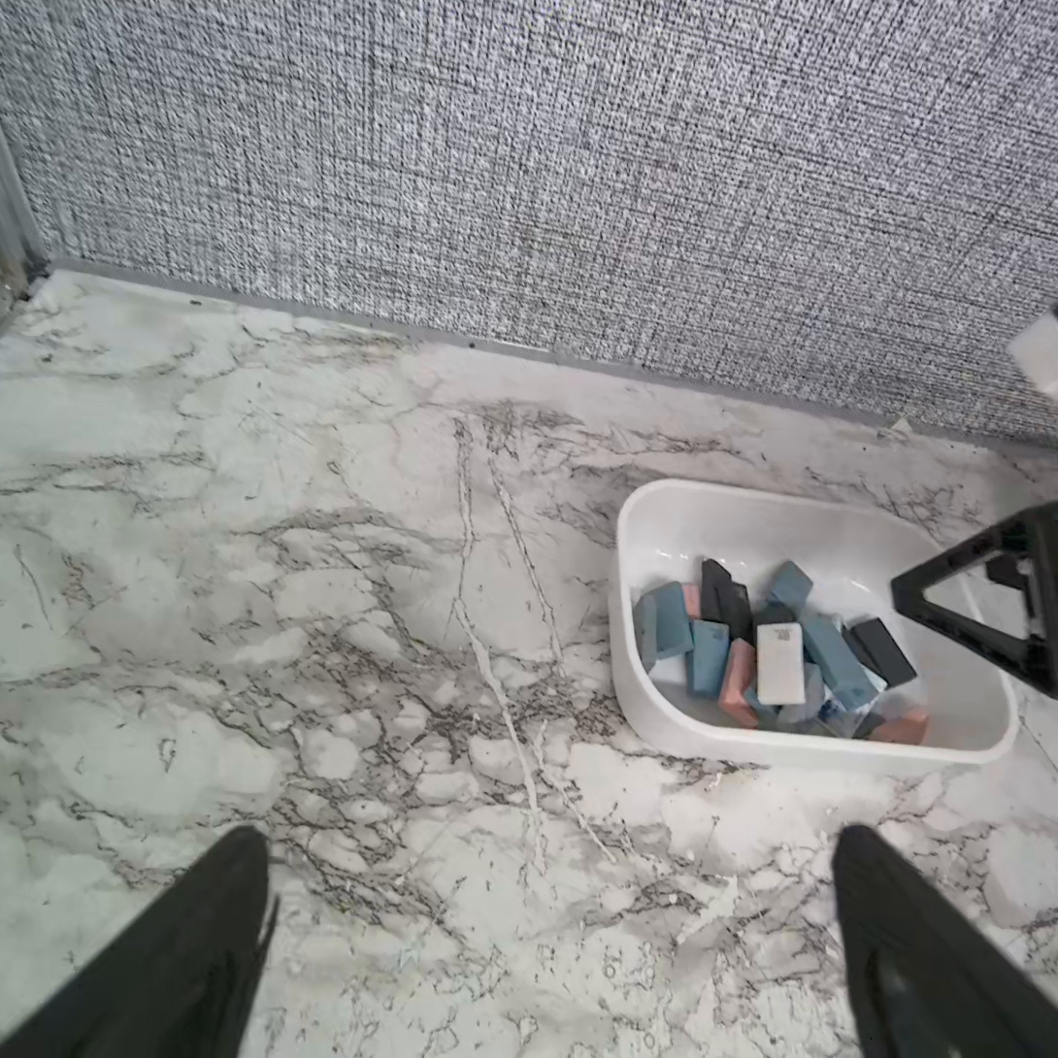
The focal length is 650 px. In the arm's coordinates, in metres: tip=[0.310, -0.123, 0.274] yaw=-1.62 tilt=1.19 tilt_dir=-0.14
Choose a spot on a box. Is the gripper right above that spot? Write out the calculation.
Box: pixel (644, 518)
Spot straight below the gripper: (404, 1010)
Error right in the picture ≈ 0.125 m
Error up in the picture ≈ 0.246 m
Picture right, in the arm's axes = (cos(yaw), sin(yaw)) = (cos(-1.62), sin(-1.62)) = (-0.049, -0.999)
Picture up, in the arm's axes = (-sin(yaw), cos(yaw)) = (0.999, -0.049)
Move = error right * picture right + error up * picture up = 0.125 * (-0.049, -0.999) + 0.246 * (0.999, -0.049) = (0.240, -0.137) m
Goal = tip + move = (0.310, -0.123) + (0.240, -0.137) = (0.550, -0.260) m
Length of the move = sqrt(0.240^2 + (-0.137)^2) = 0.276 m
Lined up (within 0.02 m)? 0.276 >= 0.02, so no
